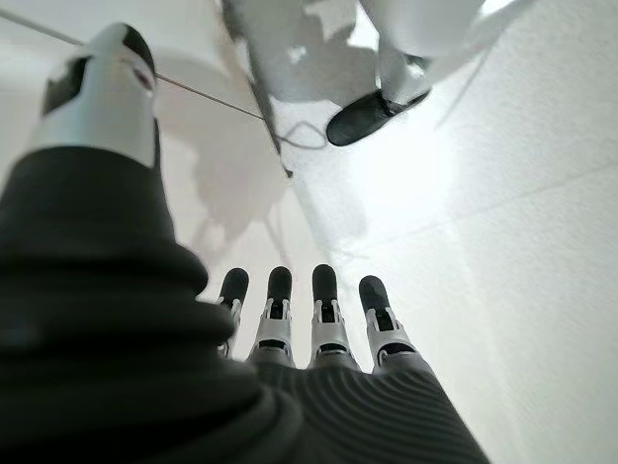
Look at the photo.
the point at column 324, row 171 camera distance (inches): 22.3
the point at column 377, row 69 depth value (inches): 20.7
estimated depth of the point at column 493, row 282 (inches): 23.9
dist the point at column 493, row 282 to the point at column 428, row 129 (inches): 11.9
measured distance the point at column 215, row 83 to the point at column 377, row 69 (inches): 12.6
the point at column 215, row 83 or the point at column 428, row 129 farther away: point at column 428, row 129
